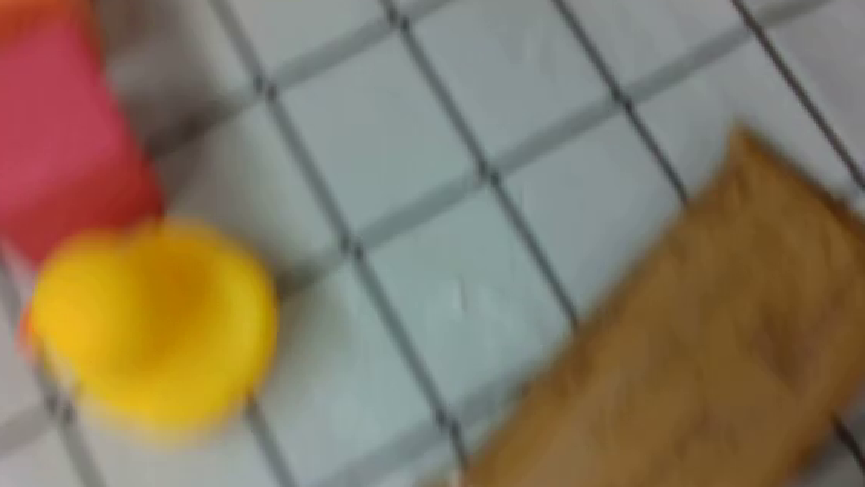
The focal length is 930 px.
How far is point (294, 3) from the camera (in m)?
0.258
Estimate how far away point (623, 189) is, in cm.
24.4
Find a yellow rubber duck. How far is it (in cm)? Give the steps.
Pixel: (155, 314)
Opposite edges: (89, 401), (223, 238)
Apparent span = √((223 - 89)² + (401 - 238)²) = 211 px
Real span ≈ 4.9 cm
Distance = focal length × real span / apparent span = 930 × 4.9 / 211 = 21.6 cm
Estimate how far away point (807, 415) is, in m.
0.210
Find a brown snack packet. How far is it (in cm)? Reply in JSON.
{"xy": [683, 406], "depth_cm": 20.9}
